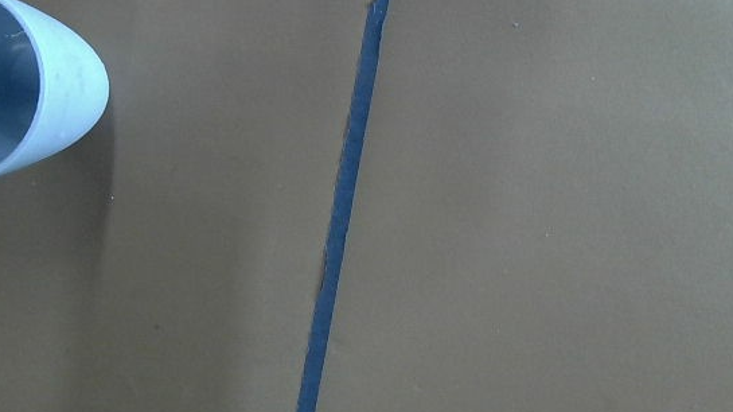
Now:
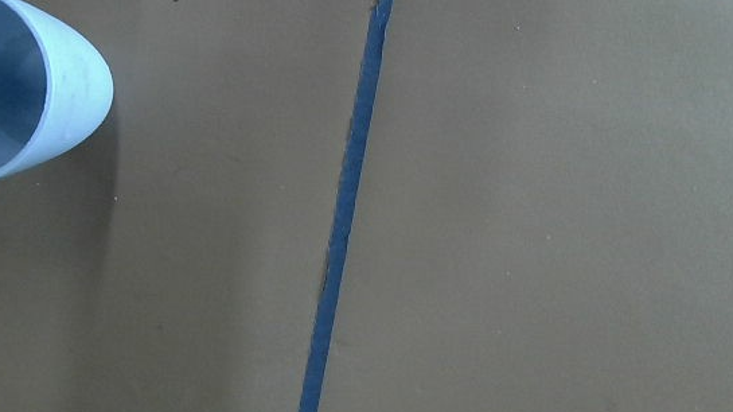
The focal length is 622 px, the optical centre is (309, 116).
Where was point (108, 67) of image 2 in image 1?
[103, 66]
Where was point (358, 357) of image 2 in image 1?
[356, 356]
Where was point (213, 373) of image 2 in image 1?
[210, 373]
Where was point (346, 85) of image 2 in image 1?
[343, 83]
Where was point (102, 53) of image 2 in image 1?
[98, 51]
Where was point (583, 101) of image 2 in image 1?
[581, 98]
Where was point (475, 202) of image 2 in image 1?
[473, 200]
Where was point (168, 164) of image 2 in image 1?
[165, 163]
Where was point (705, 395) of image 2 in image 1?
[705, 393]
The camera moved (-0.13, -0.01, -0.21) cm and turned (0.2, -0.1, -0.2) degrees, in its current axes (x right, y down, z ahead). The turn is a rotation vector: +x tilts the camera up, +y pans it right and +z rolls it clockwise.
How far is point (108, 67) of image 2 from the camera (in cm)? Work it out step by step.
In image 1: (103, 66)
Lens distortion: small
Without the rotation = (103, 66) rotated by (-0.2, 0.1, 0.2) degrees = (104, 67)
Disparity in x = 104 - 108 = -4 px, too small to triangulate
Depth by eye ≈ 32.9 cm
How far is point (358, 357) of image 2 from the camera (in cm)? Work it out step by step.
In image 1: (356, 356)
Lens distortion: small
Without the rotation = (356, 356) rotated by (-0.2, 0.1, 0.2) degrees = (356, 359)
Disparity in x = 356 - 358 = -2 px, too small to triangulate
Depth by eye ≈ 33.6 cm
